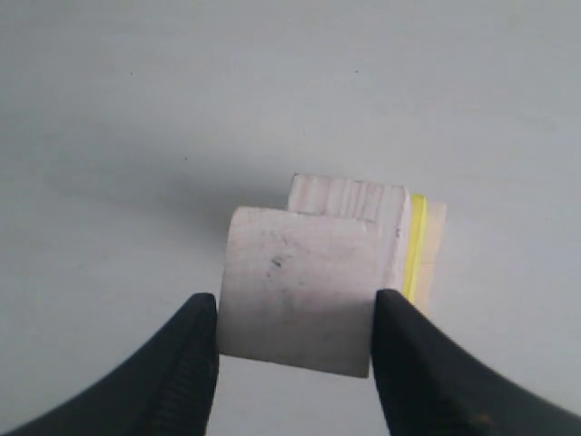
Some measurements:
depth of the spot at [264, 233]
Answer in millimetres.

117 millimetres.

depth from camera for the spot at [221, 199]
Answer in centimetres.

42 centimetres.

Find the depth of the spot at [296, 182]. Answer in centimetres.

20 centimetres.

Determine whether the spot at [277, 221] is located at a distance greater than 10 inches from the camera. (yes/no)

No.

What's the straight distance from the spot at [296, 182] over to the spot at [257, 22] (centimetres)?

29 centimetres.

